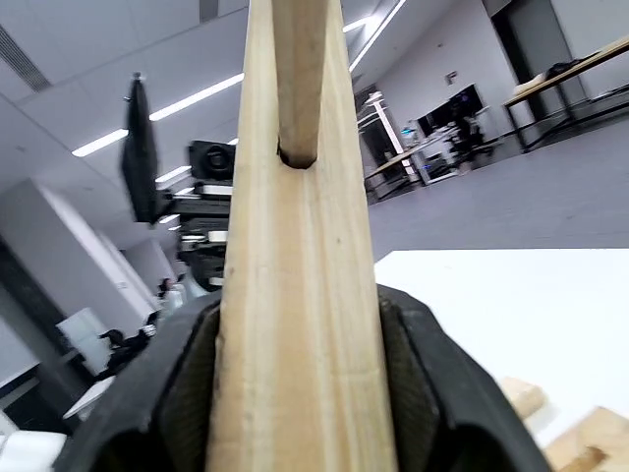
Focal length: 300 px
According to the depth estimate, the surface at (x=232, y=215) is 8.7 cm from the camera.
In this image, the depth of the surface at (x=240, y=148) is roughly 9.4 cm.
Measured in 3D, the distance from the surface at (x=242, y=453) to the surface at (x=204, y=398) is 1.5 cm.
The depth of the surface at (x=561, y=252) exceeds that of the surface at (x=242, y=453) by 38.7 cm.
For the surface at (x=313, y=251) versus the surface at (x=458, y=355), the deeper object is the surface at (x=313, y=251).
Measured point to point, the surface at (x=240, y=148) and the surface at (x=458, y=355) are 8.3 cm apart.
